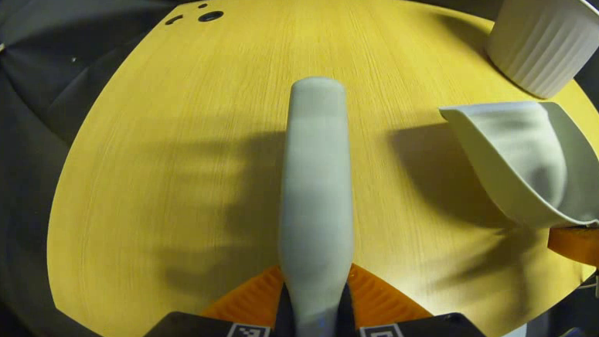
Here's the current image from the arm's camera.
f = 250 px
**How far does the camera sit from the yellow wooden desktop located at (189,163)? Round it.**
24 cm

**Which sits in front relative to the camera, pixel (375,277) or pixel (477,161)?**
pixel (375,277)

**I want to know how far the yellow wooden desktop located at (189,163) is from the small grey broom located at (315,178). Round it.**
17 cm

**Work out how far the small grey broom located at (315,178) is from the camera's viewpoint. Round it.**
12 cm

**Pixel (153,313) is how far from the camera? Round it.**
17 cm

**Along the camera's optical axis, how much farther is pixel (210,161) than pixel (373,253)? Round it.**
5 cm

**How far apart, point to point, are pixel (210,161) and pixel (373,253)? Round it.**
18 cm

